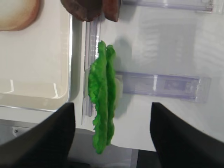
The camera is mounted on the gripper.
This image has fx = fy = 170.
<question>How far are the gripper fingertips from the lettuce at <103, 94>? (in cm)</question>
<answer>2.6</answer>
